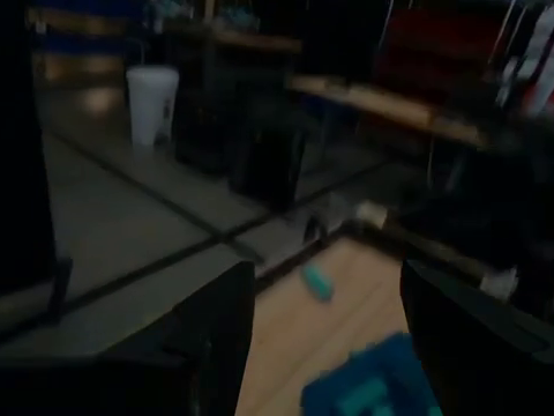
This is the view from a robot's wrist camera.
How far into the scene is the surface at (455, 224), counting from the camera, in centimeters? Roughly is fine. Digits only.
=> 36
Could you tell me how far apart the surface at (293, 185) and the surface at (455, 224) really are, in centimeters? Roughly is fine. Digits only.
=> 237
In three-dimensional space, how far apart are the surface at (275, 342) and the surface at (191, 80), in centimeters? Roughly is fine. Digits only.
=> 358
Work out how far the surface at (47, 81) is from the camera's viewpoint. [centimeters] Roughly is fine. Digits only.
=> 479
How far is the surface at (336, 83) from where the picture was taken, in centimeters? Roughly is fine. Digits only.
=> 337
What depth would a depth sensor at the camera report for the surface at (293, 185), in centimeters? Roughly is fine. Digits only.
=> 273
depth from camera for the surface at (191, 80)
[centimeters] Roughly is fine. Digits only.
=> 369
